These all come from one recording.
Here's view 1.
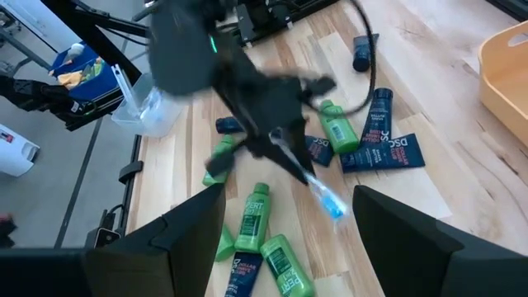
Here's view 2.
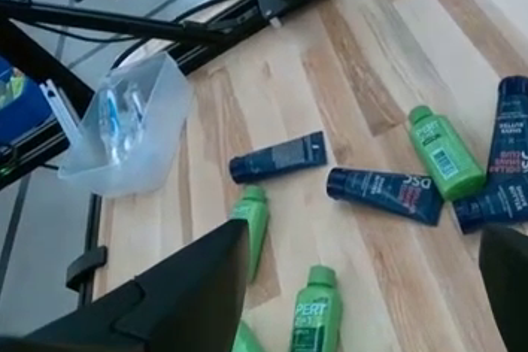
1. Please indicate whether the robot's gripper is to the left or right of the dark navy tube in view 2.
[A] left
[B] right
A
